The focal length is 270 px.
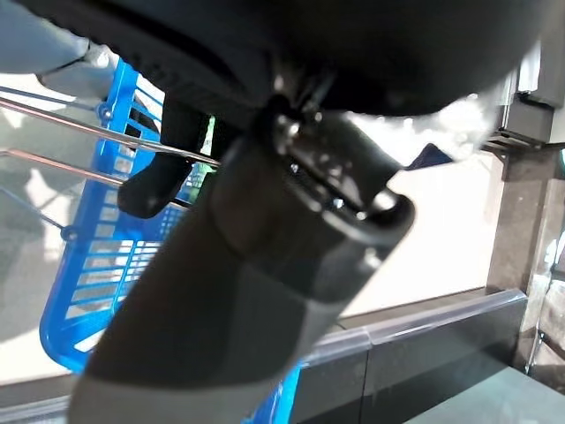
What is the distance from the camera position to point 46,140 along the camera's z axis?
42.5cm

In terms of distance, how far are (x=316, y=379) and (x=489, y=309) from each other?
26.44 inches

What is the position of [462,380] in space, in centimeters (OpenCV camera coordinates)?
(58.2, 51.3, 86.0)

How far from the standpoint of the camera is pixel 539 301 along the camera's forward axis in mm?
1043

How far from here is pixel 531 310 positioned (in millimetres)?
1019

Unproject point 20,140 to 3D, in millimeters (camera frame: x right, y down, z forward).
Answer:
(-417, -131, 411)

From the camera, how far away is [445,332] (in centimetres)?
76.8

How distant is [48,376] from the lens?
46.0cm

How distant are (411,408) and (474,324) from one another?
1.073 ft

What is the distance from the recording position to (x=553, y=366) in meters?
1.011

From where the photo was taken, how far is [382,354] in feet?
2.165

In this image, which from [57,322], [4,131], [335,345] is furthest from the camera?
[335,345]

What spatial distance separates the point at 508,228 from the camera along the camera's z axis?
104.3 cm

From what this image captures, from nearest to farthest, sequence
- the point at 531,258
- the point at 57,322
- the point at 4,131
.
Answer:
the point at 57,322 < the point at 4,131 < the point at 531,258

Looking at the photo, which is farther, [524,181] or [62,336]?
[524,181]

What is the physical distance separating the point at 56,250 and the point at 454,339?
39.83 inches

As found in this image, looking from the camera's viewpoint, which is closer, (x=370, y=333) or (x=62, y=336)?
(x=62, y=336)

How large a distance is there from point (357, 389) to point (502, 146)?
3.079 ft

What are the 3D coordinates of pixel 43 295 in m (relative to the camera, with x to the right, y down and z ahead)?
(-0.412, 0.123, 0.449)

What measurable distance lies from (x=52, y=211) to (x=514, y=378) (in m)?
1.457

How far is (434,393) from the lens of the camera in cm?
79.7

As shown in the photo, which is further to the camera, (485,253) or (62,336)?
(485,253)

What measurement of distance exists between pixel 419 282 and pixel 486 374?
431mm
